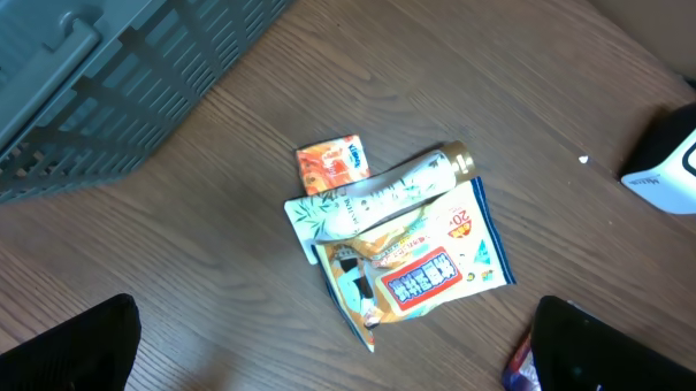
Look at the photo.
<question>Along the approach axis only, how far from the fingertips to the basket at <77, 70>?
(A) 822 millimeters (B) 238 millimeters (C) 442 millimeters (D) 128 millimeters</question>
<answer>(D)</answer>
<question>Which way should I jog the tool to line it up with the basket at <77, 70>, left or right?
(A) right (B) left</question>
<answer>(B)</answer>
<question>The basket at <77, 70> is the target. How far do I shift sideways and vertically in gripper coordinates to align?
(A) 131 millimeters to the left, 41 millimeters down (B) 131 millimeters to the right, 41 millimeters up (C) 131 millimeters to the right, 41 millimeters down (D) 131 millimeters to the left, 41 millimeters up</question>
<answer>(D)</answer>
